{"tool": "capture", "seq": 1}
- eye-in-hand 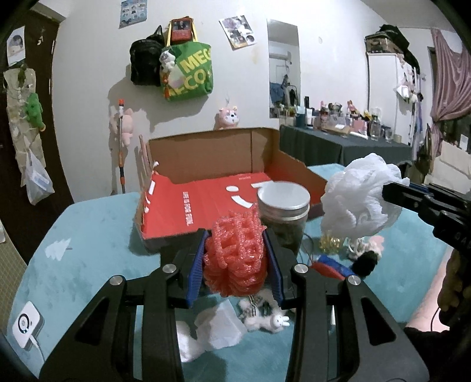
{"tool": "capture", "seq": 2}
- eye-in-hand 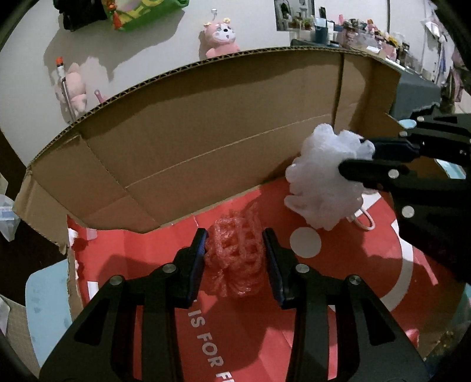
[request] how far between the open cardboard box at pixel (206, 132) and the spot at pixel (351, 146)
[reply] Around 4.2 inches
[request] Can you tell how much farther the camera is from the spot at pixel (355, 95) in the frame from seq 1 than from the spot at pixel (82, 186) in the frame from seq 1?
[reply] Around 13.0 inches
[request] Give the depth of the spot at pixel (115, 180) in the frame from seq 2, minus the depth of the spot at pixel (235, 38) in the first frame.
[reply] -34.1 inches
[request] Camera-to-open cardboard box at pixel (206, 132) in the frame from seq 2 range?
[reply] Around 4.9 inches
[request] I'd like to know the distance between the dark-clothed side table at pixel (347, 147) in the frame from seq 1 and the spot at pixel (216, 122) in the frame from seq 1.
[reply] Around 34.7 inches
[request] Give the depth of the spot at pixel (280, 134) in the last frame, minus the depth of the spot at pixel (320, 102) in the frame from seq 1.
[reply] -48.3 inches
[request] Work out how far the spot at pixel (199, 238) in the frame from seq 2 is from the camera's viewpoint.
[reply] Around 4.0 inches
